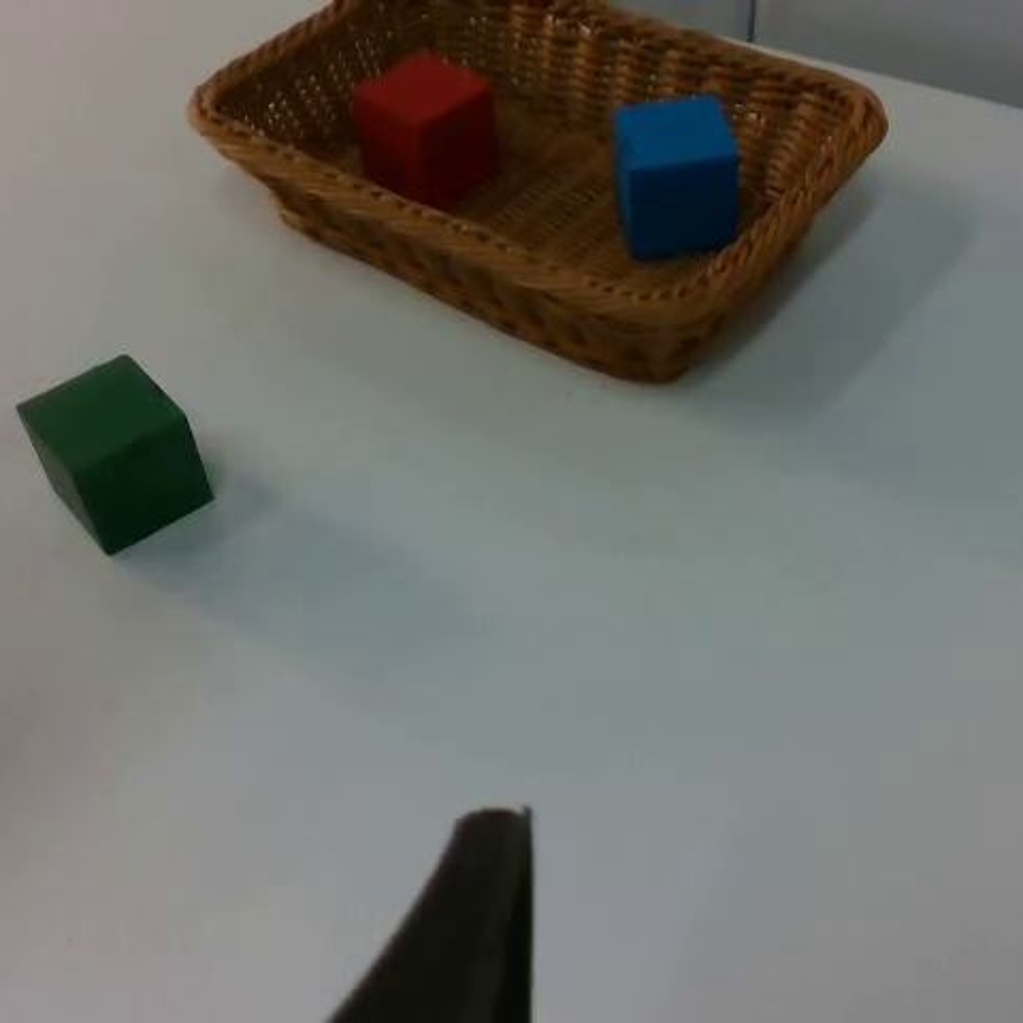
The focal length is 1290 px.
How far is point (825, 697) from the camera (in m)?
0.463
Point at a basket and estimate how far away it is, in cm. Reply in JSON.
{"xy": [563, 299], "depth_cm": 53.0}
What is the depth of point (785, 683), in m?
0.468
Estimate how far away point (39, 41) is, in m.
0.793
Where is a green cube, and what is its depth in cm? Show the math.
Position in the image: (118, 452)
Opposite edges: (81, 375), (158, 530)
Size in pixels = √((158 − 81)² + (530 − 375)²) = 173 px
True size ≈ 6.8 cm
Distance from the camera = focal length × true size / size in pixels = 1290 × 6.8 / 173 = 50.7 cm
